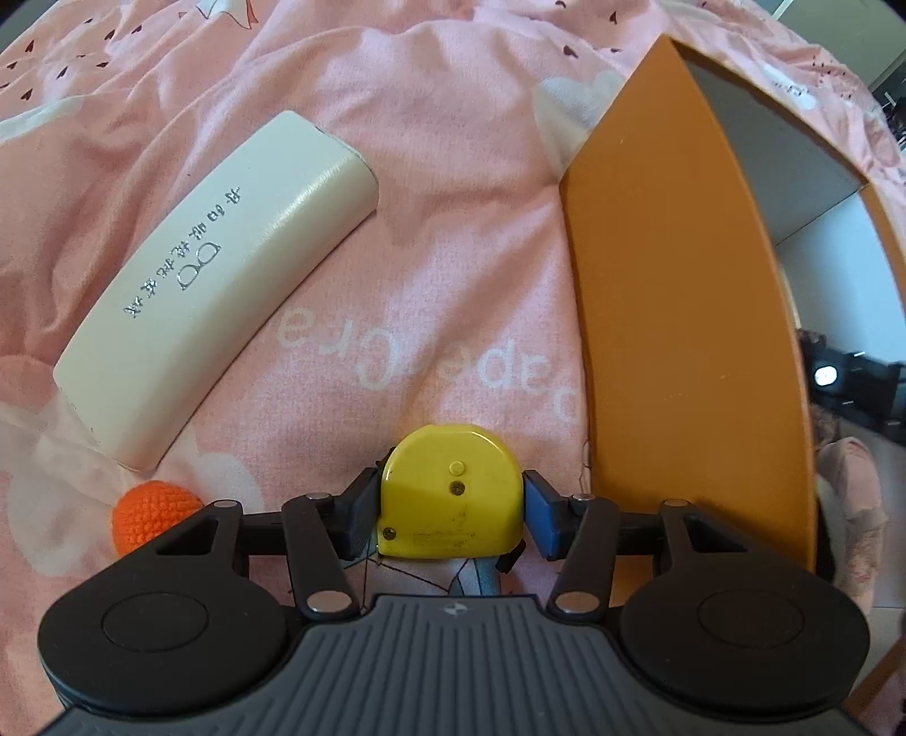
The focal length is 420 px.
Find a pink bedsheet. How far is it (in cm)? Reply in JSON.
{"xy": [453, 227], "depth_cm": 18.2}
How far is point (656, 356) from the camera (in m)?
0.14
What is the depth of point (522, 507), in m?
0.14
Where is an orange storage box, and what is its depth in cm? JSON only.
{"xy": [680, 312], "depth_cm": 12.7}
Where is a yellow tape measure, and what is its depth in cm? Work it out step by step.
Position in the image: (449, 497)
Opposite edges: (450, 424), (450, 559)
Size in the image = 559 - 424 = 135 px
Actual size ≈ 4.7 cm
Distance = focal length * actual size / size in the image = 420 * 4.7 / 135 = 14.6 cm
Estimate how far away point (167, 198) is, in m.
0.14
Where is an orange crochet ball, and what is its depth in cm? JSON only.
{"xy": [149, 518], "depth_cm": 10.9}
